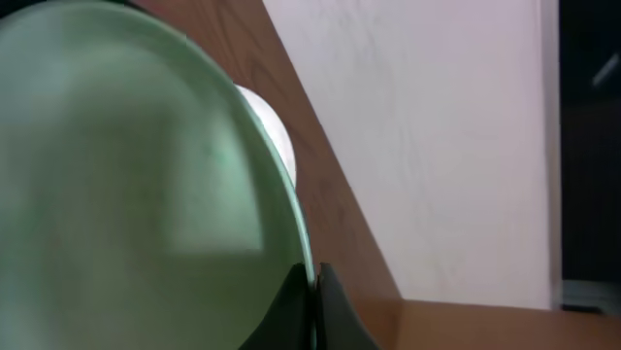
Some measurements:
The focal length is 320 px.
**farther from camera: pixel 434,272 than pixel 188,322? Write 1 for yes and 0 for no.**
1

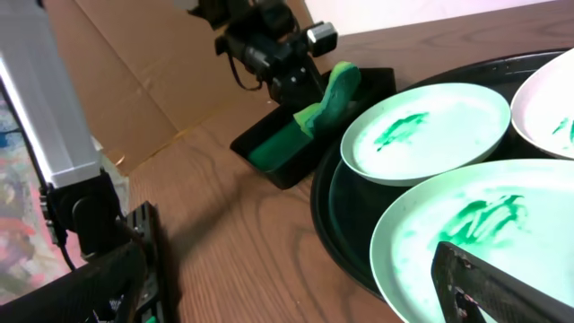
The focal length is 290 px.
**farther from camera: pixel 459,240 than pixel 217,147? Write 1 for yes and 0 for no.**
0

